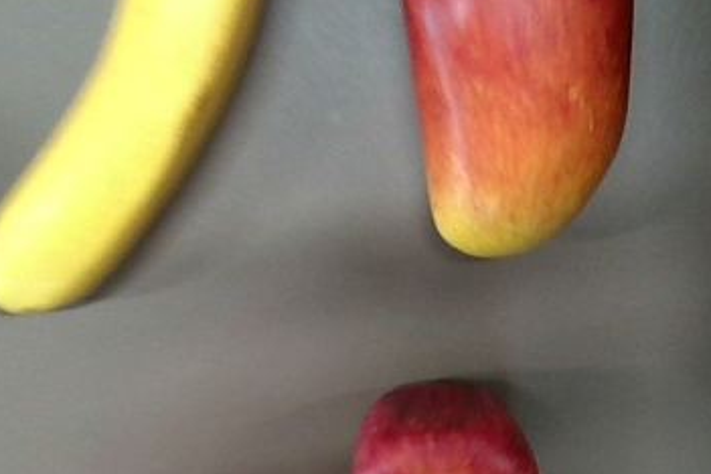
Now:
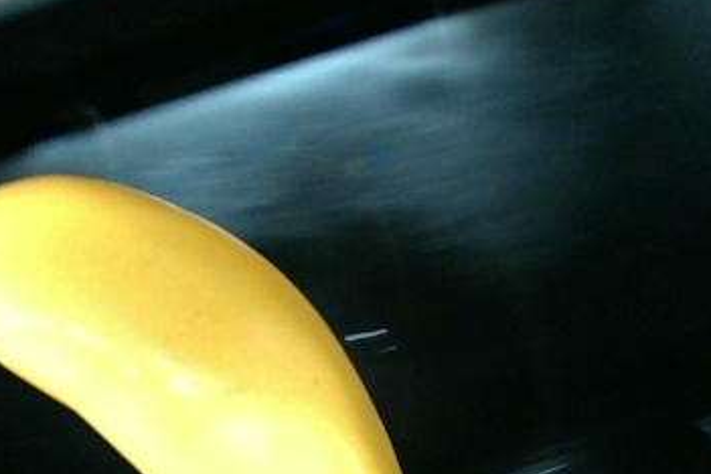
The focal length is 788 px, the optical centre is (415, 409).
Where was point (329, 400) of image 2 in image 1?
moved
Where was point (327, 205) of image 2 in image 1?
out of view
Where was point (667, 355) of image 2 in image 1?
out of view
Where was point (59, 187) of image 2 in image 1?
out of view
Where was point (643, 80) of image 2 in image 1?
out of view
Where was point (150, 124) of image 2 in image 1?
out of view
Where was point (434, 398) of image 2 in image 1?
out of view
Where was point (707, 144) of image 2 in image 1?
out of view
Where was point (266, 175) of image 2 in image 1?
out of view
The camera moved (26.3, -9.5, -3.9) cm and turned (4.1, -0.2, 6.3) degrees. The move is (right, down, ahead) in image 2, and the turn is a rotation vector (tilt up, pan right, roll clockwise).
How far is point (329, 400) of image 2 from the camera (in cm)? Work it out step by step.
In image 1: it moved, so can't triangulate
Depth by eye: about 11.6 cm
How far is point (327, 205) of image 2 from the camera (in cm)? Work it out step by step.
In image 1: out of view, so can't triangulate
Depth by eye: about 28.0 cm
